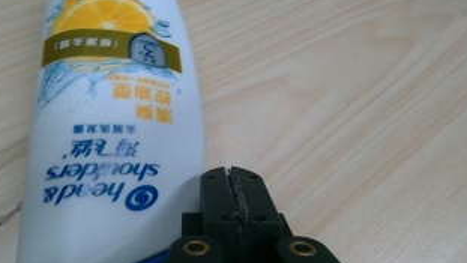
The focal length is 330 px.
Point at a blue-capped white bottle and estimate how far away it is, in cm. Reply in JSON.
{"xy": [116, 167], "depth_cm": 11.1}
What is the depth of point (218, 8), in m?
0.180
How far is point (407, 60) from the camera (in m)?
0.181
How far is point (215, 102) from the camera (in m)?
0.154
